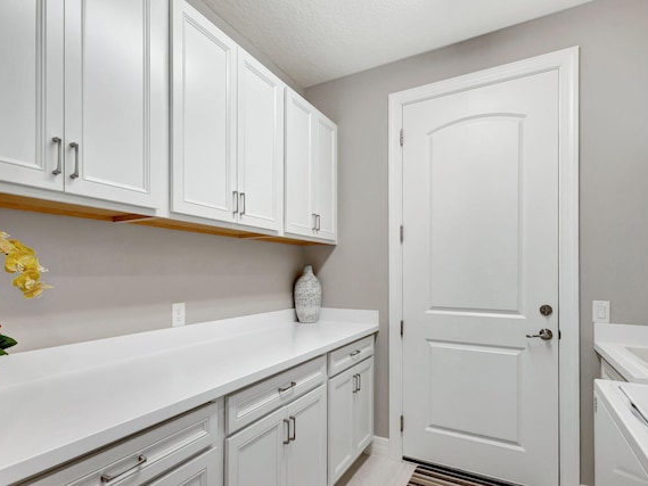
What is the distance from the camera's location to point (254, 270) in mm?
2314

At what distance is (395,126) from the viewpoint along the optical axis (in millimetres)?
2499

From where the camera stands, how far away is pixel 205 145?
1589 millimetres

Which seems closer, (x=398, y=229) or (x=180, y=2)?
(x=180, y=2)

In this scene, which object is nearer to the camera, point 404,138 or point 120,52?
point 120,52

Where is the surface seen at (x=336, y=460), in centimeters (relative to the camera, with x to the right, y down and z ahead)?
(7, 115, 193)

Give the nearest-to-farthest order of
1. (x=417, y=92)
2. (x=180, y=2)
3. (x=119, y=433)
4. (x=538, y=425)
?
(x=119, y=433) → (x=180, y=2) → (x=538, y=425) → (x=417, y=92)

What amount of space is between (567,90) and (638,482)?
1899 mm

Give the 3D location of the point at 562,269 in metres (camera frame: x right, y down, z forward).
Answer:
(1.31, 0.14, 1.98)

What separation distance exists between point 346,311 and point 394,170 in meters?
1.04

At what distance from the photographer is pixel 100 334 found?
1.48m

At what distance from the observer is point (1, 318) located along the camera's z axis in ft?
3.99

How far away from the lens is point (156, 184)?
54.8 inches

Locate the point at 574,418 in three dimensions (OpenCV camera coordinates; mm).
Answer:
(1335, 933, 1909)

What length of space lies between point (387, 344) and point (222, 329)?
1106 millimetres

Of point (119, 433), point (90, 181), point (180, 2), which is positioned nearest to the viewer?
point (119, 433)

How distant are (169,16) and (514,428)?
265 cm

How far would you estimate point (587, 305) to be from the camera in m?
1.91

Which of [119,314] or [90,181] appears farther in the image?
[119,314]

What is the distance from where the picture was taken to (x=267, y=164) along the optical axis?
77.3 inches

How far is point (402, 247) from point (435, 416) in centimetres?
108

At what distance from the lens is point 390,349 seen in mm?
2442

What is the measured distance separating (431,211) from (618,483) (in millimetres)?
1612
